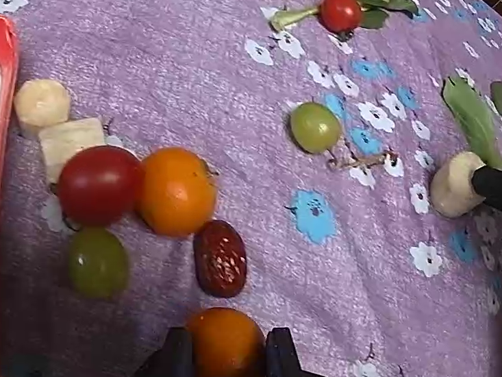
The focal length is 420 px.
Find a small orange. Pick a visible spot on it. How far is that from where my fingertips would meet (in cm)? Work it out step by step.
Where the fingertips would meet: at (226, 342), depth: about 13.1 cm
Small orange: at (178, 196), depth: about 15.6 cm
Ahead = object depth - fingertip depth = 15.6 - 13.1 = 2.5 cm
Right of the fingertips: about -1.8 cm
Down from the fingertips: about -4.8 cm
Straight-line distance = sqrt(ahead^2 + right^2 + down^2) = sqrt(2.5^2 + (-1.8)^2 + (-4.8)^2) = 5.7 cm
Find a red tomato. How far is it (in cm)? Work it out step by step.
Pixel: (102, 177)
Edge pixels: (99, 146), (99, 225)
Span in pixels = 225 - 146 = 79 px
True span: about 2.8 cm
Distance = focal length * true span / span in pixels = 420 * 2.8 / 79 = 14.9 cm
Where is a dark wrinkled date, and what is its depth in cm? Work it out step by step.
Pixel: (220, 249)
Edge pixels: (218, 220), (223, 296)
Span in pixels = sqrt((223 - 218)^2 + (296 - 220)^2) = 76 px
True span: about 3.1 cm
Distance = focal length * true span / span in pixels = 420 * 3.1 / 76 = 17.1 cm
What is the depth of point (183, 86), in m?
0.212
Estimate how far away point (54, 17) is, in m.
0.202
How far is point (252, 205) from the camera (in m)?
0.203
